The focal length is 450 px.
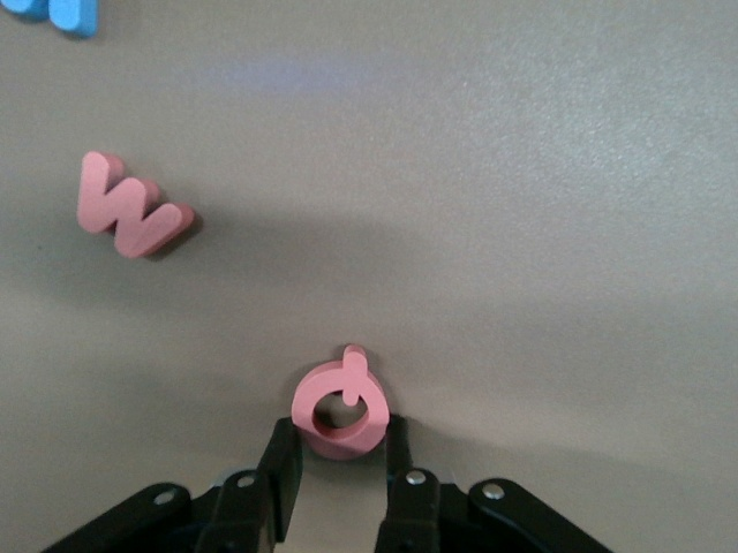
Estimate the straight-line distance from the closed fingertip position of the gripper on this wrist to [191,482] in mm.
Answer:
59

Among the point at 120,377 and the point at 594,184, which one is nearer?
the point at 594,184

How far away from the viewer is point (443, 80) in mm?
136

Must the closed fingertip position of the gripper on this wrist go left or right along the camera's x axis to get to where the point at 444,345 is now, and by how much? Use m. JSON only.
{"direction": "right", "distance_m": 0.035}

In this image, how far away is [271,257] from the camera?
14.9 centimetres

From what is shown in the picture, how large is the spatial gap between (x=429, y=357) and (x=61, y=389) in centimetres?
13.5

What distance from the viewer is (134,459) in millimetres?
166

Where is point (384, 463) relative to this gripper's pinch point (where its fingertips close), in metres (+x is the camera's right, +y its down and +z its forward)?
(0.015, 0.007, -0.003)

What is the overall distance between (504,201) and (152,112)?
0.116 m

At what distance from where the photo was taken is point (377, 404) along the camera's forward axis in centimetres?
14.9

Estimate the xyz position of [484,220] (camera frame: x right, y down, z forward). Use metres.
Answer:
(0.036, -0.019, 0.143)

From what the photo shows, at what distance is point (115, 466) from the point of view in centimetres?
16.7

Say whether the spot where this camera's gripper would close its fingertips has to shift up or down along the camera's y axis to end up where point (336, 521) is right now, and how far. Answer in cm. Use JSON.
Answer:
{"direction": "down", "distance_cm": 3.1}

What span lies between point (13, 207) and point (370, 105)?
12.6 centimetres

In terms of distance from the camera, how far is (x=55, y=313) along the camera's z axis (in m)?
0.157

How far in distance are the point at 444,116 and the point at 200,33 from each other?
0.262 feet

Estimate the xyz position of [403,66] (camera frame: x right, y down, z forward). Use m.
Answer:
(0.010, -0.065, 0.136)

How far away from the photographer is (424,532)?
8.9cm

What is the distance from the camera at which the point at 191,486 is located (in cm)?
16.7

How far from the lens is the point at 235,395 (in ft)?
0.522

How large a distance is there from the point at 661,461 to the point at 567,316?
2.51 inches

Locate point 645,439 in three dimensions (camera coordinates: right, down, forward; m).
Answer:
(0.095, 0.056, 0.154)

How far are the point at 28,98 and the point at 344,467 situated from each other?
164 millimetres

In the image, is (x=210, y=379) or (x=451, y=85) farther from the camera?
(x=210, y=379)
